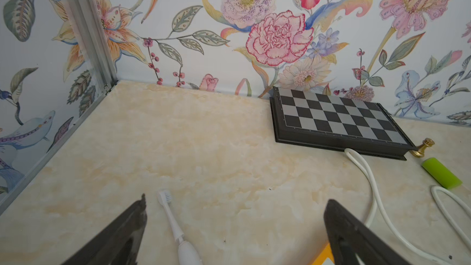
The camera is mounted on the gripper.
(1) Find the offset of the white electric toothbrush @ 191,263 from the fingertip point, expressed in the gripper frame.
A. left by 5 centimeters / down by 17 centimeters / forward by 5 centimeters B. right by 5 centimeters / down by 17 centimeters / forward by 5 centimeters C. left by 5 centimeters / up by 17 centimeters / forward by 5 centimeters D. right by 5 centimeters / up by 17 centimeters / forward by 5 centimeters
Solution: A
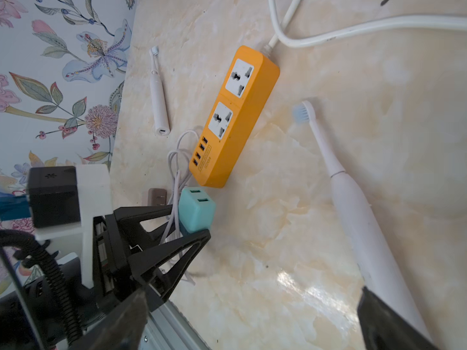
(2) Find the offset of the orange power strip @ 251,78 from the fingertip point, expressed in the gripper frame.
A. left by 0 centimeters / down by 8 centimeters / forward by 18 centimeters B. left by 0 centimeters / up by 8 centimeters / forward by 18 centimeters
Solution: B
